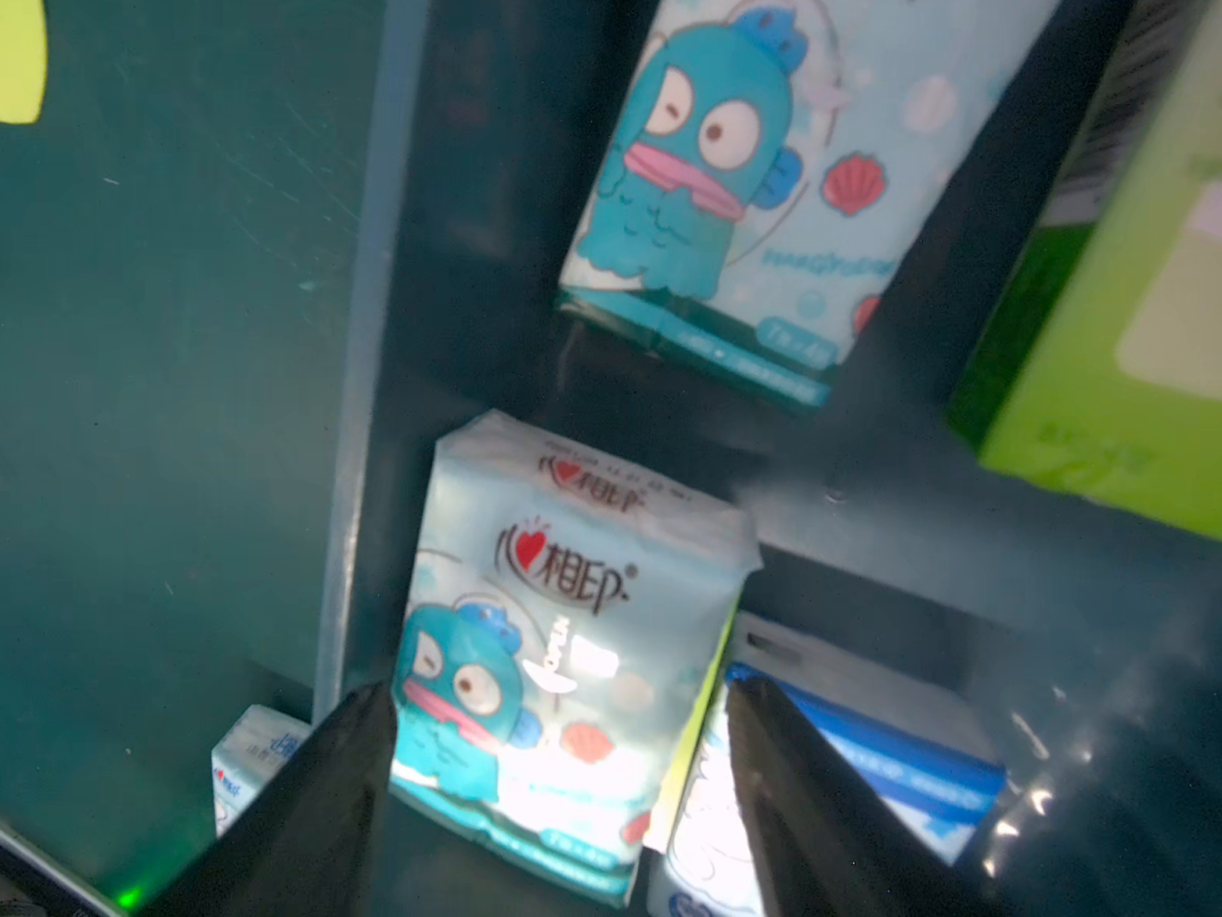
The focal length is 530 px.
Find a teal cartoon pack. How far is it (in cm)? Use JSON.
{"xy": [812, 96], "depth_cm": 8.0}
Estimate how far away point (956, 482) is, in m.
0.111
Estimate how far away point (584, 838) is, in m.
0.094
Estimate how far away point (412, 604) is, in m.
0.095
